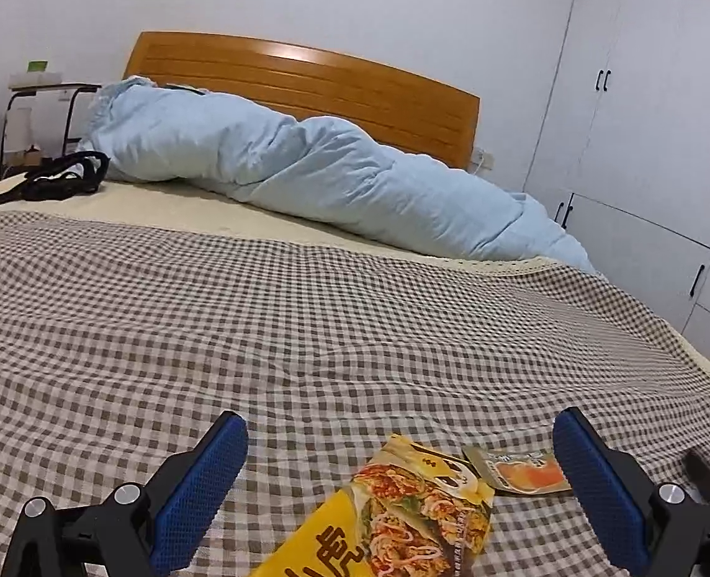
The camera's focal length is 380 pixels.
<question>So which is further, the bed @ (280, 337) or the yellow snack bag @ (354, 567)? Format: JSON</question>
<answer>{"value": "bed"}</answer>
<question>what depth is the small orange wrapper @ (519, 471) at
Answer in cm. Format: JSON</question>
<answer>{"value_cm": 23.0}</answer>
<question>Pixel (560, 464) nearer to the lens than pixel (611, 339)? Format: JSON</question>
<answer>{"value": true}</answer>
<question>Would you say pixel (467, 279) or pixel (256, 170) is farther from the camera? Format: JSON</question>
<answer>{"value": "pixel (256, 170)"}</answer>
